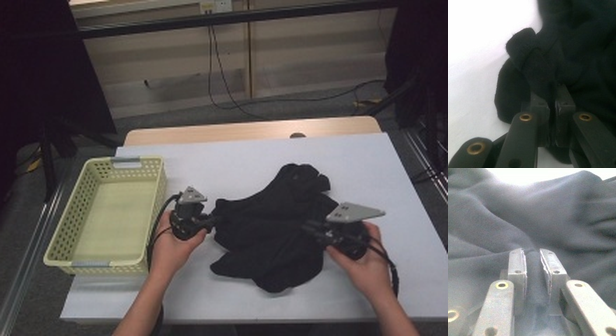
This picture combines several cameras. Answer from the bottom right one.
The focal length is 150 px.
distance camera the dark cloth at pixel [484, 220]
16.7 centimeters
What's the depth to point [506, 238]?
16.3 centimeters
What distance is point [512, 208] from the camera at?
17.8 centimeters
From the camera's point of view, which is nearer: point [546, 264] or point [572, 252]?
Point [546, 264]
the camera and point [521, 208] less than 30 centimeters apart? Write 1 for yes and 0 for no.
1
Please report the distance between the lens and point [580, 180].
18.8 centimeters
